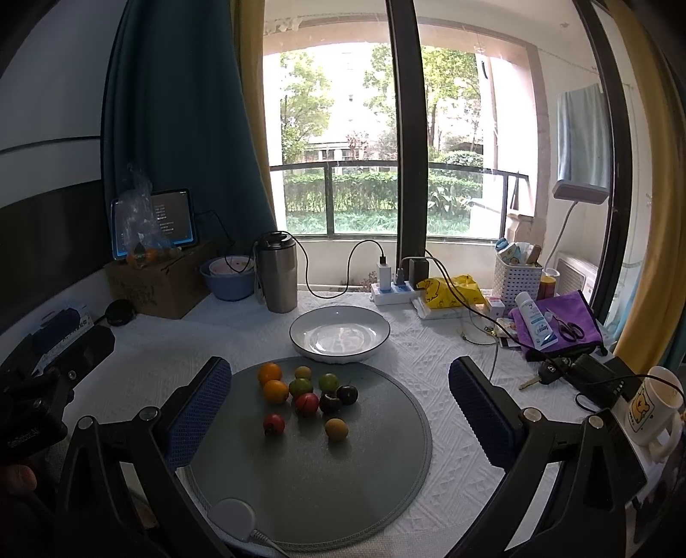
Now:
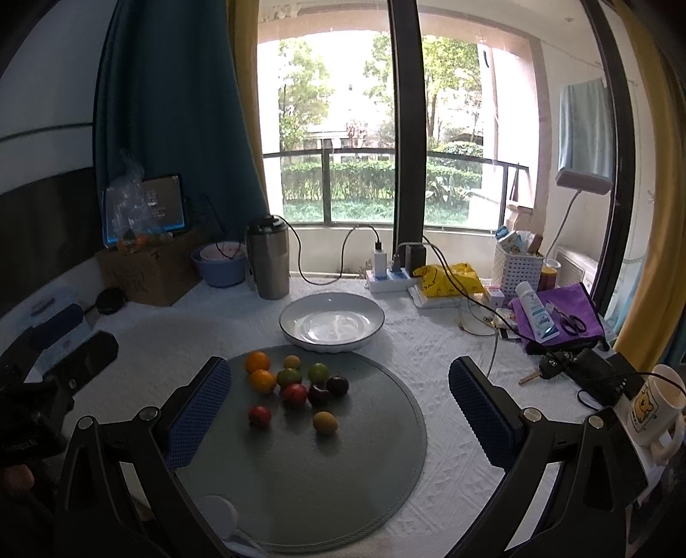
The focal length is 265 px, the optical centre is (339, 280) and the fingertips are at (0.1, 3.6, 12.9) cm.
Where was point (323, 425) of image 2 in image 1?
[335, 431]
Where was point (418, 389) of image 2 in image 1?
[423, 396]
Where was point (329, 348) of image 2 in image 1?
[337, 359]
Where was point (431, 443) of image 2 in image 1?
[435, 446]
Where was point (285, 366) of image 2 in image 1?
[296, 377]
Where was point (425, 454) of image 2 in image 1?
[431, 457]
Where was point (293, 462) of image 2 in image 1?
[307, 467]
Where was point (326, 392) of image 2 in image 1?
[336, 401]
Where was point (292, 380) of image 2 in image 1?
[304, 389]
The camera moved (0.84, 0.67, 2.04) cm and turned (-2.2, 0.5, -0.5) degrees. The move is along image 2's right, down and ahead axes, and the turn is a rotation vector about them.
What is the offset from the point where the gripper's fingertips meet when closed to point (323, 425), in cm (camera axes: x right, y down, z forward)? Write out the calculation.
In image 1: (335, 431)
Lens distortion: too large to triangulate
Estimated depth ≈ 25.8 cm
Right of the camera ≈ -1.7 cm
Down from the camera ≈ 15.8 cm
Offset = (right, down, depth) − fingertips = (-1.7, 15.8, 25.8) − (0.1, 3.6, 12.9) = (-1.8, 12.2, 12.9) cm
Between the fingers? no
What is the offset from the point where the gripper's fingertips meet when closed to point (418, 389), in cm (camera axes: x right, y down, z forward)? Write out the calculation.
In image 1: (423, 396)
Lens distortion: too large to triangulate
Estimated depth ≈ 32.2 cm
Right of the camera ≈ 10.6 cm
Down from the camera ≈ 14.6 cm
Offset = (right, down, depth) − fingertips = (10.6, 14.6, 32.2) − (0.1, 3.6, 12.9) = (10.5, 11.0, 19.3) cm
Between the fingers? no
